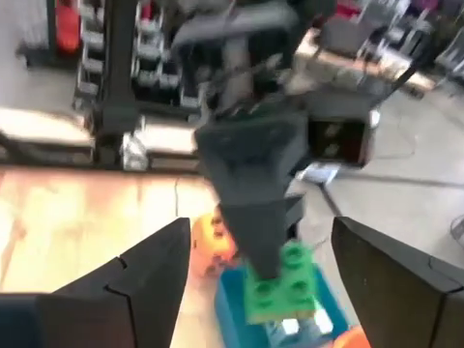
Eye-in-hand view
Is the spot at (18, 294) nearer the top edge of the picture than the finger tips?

No.

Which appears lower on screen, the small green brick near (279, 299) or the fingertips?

The small green brick near (279, 299).

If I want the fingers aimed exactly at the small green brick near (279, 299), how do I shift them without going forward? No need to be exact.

Right 0.01 meters and down 0.05 meters.

